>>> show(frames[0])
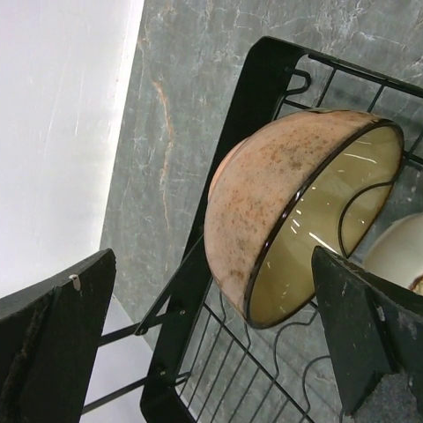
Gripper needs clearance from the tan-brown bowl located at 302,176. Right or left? left
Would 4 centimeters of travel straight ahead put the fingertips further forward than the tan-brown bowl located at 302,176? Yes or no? yes
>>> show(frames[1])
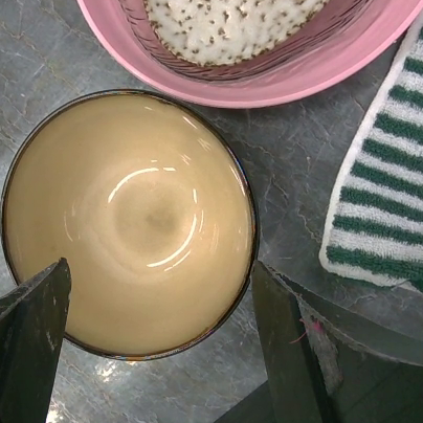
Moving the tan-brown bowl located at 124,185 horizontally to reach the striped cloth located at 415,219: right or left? right
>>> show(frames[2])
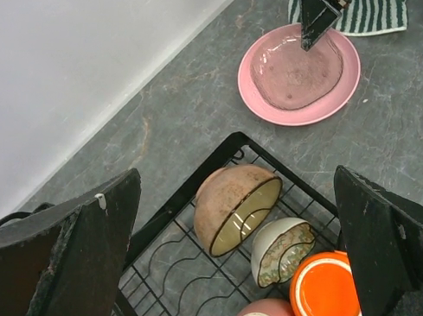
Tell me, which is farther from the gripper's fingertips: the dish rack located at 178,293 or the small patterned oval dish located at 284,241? dish rack
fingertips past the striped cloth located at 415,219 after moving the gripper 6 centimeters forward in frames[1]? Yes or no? yes
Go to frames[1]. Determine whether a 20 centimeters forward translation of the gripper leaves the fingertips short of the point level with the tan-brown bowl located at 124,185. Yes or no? no
